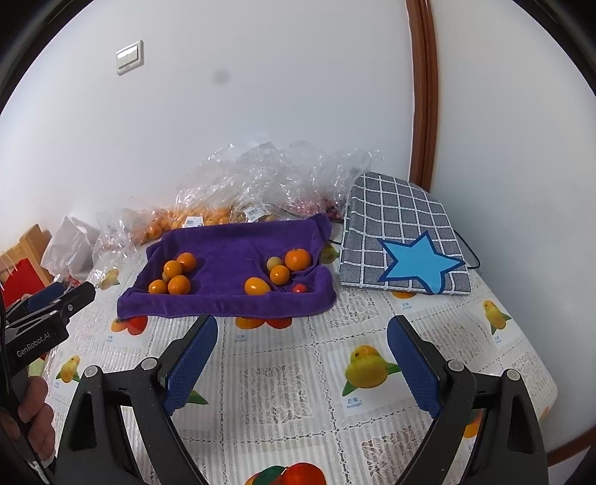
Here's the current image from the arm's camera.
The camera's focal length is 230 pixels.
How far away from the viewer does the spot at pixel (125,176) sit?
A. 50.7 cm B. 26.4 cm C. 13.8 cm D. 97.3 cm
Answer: A
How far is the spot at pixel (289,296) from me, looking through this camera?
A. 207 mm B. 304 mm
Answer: B
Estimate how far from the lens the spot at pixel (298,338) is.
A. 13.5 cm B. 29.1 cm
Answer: B
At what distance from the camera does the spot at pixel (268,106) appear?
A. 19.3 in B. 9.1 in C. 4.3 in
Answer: A
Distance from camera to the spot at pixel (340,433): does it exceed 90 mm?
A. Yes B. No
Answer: A
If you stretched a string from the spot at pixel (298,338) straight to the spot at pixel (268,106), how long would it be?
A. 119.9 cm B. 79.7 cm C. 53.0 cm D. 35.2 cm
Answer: C
